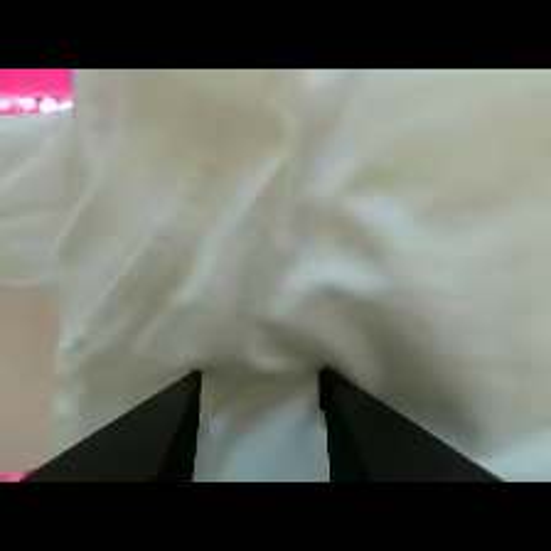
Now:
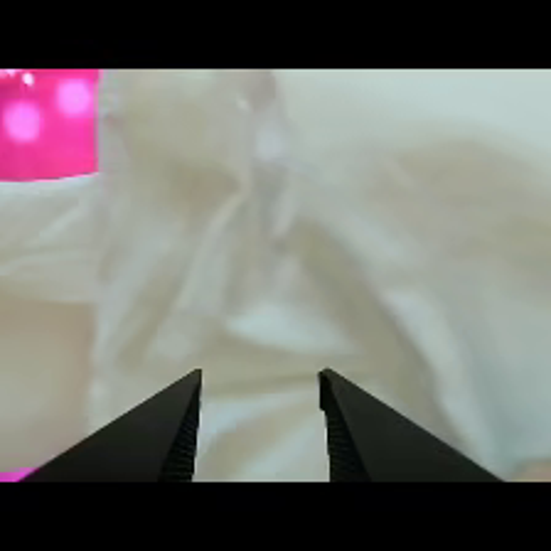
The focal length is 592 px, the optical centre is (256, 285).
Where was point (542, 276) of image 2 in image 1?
out of view
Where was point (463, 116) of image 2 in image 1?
out of view
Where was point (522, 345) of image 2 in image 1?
out of view
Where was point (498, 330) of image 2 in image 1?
out of view
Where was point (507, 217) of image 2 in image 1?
out of view
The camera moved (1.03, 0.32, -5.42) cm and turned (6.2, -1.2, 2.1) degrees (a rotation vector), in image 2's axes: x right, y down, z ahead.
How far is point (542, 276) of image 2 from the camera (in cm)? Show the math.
Same point in image 1: out of view, so can't triangulate
Estimated depth: about 28.1 cm
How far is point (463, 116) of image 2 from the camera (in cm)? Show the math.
Same point in image 1: out of view, so can't triangulate
Estimated depth: about 27.5 cm
